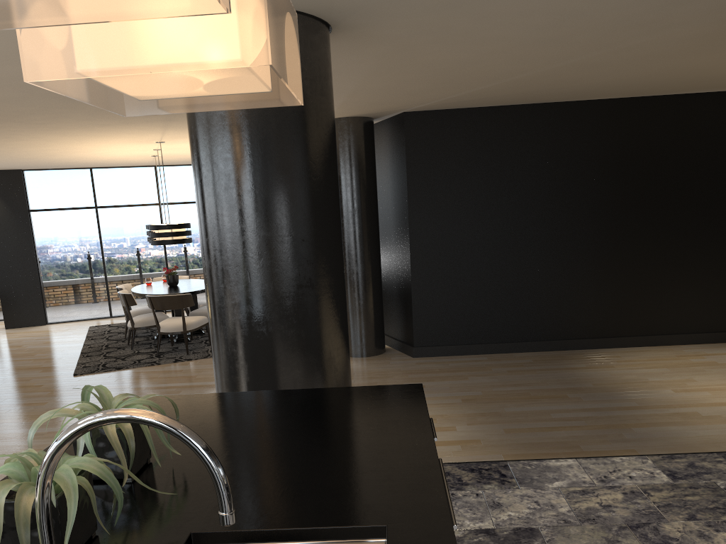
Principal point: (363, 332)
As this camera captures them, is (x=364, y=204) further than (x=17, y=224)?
No

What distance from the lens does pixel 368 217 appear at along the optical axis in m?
7.16

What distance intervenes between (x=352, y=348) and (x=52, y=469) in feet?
21.7

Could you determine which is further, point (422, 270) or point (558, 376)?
point (422, 270)

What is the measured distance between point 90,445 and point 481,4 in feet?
9.59

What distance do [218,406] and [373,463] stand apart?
0.80 metres

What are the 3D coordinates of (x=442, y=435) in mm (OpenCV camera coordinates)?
(602, 793, 4764)

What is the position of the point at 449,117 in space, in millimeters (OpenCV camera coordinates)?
(937, -2319, 6755)

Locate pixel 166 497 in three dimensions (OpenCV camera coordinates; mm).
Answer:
(-476, 403, 1521)

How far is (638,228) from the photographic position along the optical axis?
22.7 ft

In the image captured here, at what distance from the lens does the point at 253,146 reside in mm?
3156

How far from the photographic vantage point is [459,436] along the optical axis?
4.73 m

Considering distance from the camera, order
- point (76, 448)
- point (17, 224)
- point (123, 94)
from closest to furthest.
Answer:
point (76, 448) → point (123, 94) → point (17, 224)

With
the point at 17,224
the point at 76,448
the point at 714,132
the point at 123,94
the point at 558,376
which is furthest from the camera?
the point at 17,224

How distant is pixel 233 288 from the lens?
3.27 meters

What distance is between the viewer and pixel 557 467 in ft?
11.7

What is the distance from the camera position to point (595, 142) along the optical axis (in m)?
6.76

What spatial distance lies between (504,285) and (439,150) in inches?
65.3

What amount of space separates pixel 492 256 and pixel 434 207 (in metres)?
0.85

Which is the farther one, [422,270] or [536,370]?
[422,270]

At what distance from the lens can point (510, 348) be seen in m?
7.21

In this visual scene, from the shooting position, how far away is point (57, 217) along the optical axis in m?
11.2

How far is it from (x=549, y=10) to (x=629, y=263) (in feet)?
13.7
